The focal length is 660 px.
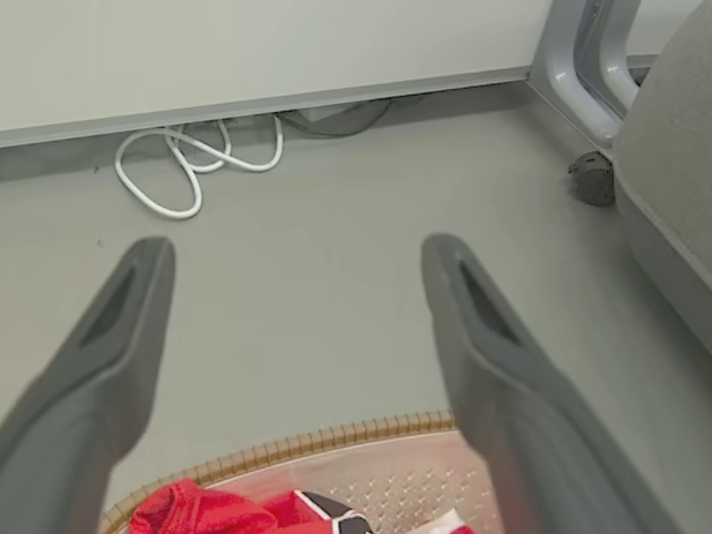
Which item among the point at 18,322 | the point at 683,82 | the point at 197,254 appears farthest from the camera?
the point at 197,254

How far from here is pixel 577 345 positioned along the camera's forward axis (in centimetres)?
63.8

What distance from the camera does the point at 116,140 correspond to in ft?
2.526

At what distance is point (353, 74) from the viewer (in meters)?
0.743

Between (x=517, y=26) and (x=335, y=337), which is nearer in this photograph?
(x=335, y=337)

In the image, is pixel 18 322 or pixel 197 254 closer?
pixel 18 322

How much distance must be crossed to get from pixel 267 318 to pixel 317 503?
0.882ft

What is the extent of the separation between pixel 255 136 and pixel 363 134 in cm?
13.6

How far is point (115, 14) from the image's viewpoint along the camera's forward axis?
1.953 feet

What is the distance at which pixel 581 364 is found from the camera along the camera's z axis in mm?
624

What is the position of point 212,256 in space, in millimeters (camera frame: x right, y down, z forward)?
(-147, -11, 670)

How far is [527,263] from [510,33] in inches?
11.17

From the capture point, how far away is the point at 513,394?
75 millimetres

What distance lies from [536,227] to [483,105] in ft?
0.762

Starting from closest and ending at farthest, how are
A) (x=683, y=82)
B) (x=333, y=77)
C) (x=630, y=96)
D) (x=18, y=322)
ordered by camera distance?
(x=683, y=82), (x=18, y=322), (x=333, y=77), (x=630, y=96)

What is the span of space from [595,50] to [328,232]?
42.4cm

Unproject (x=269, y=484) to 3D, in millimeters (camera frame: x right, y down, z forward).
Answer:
(-49, 122, 380)

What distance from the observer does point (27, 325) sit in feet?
1.943

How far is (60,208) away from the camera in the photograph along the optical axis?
691 mm

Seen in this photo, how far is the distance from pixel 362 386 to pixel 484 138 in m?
0.405

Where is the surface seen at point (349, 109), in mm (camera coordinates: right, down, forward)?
(-7, -204, 836)

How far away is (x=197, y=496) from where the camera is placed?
345 millimetres
